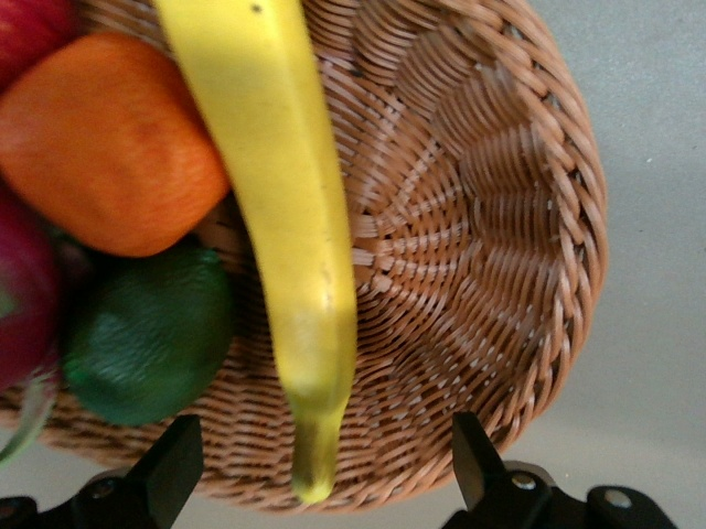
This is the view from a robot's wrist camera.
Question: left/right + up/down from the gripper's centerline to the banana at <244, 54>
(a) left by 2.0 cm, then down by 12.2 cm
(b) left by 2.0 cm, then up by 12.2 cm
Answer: b

